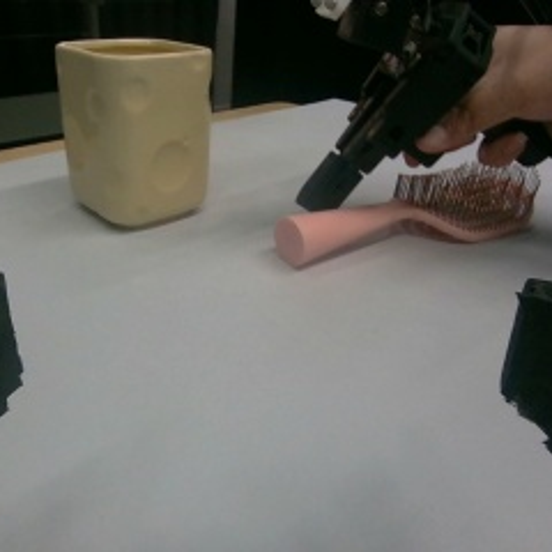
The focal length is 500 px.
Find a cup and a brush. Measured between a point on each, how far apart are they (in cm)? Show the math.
Cup: at (132, 127), depth ~ 29.7 cm
Brush: at (417, 212), depth ~ 34.0 cm
Gap in the image plane ~ 19.4 cm
Depth gap = 34.0 - 29.7 = 4.3 cm
Total distance = sqrt(gap in the image plane**2 + depth gap**2) = sqrt(19.4**2 + 4.3**2) = 19.9 cm
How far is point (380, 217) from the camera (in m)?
0.327
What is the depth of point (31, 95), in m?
1.730
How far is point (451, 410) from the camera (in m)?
0.206
